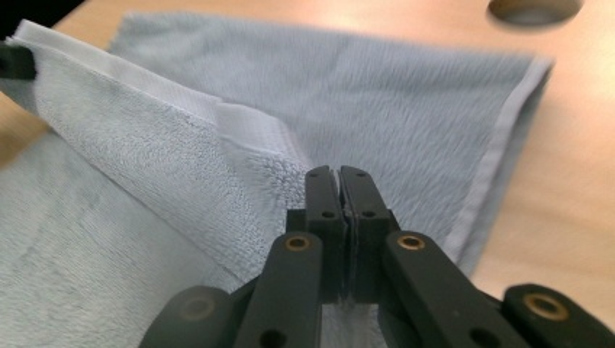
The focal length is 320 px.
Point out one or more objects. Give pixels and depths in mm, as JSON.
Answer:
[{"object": "thin hem", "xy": [257, 129], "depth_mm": 173}]

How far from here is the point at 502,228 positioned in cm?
13.4

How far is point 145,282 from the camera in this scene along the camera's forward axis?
17.0cm

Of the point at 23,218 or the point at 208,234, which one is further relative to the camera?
the point at 23,218

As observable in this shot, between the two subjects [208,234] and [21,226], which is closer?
[208,234]

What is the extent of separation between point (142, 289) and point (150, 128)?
100 millimetres

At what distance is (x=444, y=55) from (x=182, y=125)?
15.8 centimetres

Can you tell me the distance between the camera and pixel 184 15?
11.44 inches

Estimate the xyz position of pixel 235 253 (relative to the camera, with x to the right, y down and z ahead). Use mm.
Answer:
(-35, 39, 153)

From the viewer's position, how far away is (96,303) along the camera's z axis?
0.171 m

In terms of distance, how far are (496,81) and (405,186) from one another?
2.79 inches

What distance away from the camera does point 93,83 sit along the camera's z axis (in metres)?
0.229

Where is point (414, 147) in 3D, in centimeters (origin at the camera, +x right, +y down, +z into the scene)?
(5.2, -1.3, 15.3)

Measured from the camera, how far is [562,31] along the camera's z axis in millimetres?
185

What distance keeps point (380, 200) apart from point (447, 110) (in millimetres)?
99

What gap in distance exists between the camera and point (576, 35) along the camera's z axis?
0.590ft

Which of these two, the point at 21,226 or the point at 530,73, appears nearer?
the point at 530,73

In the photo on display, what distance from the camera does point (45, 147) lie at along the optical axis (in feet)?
0.872
